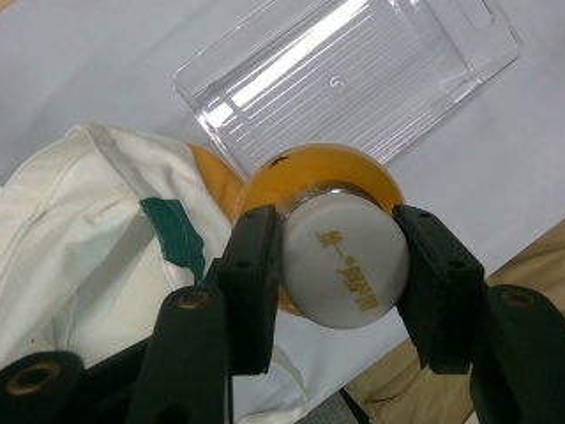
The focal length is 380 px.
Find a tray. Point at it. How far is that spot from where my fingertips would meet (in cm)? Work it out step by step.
Where the fingertips would meet: at (333, 234), depth ≈ 11.2 cm
Tray: at (346, 71), depth ≈ 38.0 cm
Forward = object depth − fingertip depth = 38.0 − 11.2 = 26.8 cm
Right of the fingertips ≈ 3.9 cm
Down from the fingertips ≈ -14.6 cm
Straight-line distance = √(forward² + right² + down²) = √(26.8² + 3.9² + (-14.6)²) = 30.8 cm
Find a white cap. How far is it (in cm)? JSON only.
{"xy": [345, 260], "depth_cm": 8.9}
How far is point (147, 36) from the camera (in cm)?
35.8
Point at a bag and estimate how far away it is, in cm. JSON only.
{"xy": [57, 257], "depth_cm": 28.6}
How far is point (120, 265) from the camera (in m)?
0.380
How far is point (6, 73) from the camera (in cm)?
35.0
